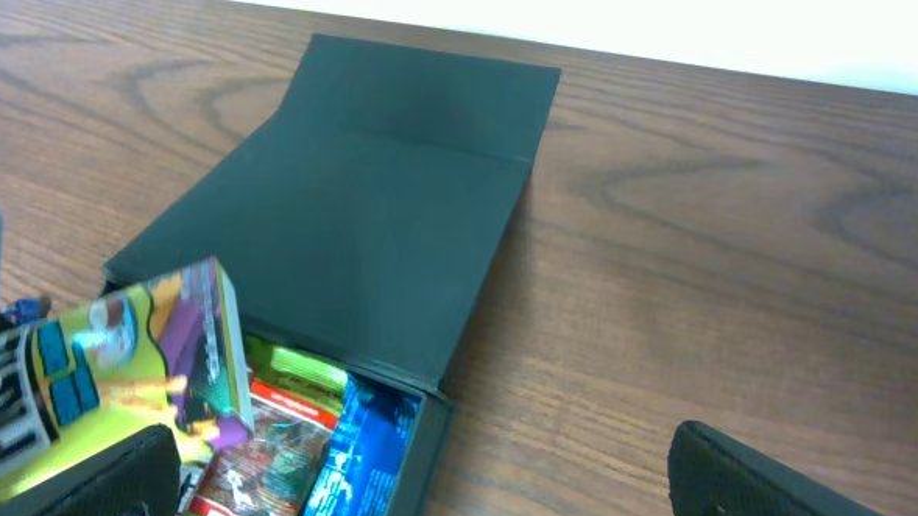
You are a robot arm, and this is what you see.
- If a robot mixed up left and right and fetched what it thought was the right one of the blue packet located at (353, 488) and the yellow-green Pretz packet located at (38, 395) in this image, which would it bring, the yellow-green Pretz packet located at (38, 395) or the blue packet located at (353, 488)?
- The yellow-green Pretz packet
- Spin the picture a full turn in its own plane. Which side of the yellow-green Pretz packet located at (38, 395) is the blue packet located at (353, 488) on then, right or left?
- Right
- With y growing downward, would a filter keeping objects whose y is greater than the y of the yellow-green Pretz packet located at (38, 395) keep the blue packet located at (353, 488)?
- Yes
